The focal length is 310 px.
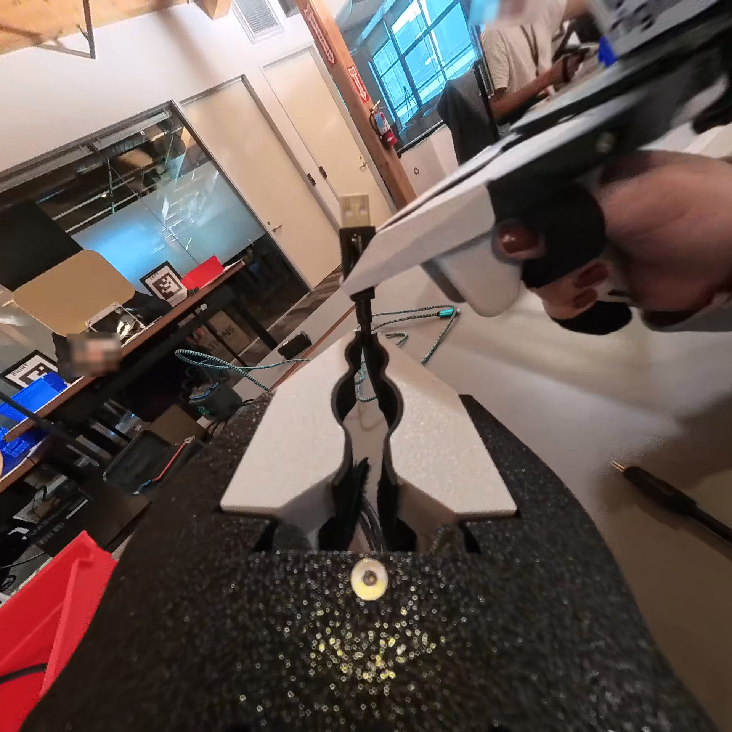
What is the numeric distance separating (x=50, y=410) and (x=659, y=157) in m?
1.78

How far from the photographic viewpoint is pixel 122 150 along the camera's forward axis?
3.07 metres

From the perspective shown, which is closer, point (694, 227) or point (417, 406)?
point (417, 406)

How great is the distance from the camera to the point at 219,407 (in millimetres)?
502

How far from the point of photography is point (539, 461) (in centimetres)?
7.5

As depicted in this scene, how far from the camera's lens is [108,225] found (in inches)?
119.58

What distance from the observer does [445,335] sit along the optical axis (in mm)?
348

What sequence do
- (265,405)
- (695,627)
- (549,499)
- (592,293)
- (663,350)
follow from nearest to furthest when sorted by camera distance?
(549,499)
(265,405)
(695,627)
(592,293)
(663,350)

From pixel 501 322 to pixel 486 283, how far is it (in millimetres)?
196

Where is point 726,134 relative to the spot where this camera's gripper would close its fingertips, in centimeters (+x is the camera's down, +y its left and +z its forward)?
(-23.0, -38.0, 17.2)

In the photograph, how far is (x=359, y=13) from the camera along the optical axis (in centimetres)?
426.1

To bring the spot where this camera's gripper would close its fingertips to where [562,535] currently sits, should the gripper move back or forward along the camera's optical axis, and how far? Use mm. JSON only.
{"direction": "back", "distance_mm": 93}

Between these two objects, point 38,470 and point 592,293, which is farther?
point 38,470

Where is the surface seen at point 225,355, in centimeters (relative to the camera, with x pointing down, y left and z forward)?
(-12.4, 172.6, 376.2)

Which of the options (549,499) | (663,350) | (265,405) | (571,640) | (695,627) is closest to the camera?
(571,640)

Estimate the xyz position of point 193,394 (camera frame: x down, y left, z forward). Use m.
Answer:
(0.049, 0.296, 0.527)

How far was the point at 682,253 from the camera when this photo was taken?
0.407ft

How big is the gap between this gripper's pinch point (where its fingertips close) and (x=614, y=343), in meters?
0.19

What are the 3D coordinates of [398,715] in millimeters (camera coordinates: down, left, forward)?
(43, -4, 38)

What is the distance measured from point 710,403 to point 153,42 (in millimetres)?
4932

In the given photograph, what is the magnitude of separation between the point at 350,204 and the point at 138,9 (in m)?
4.85

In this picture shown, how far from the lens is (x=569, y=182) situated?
0.359 feet

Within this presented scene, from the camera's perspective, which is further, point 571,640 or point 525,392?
point 525,392

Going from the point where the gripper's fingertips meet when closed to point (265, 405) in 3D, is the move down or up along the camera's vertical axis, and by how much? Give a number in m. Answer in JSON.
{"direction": "down", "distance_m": 0.027}

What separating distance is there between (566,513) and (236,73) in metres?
5.10

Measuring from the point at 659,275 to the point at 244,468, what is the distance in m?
0.18

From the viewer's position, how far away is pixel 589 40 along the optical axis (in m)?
1.41
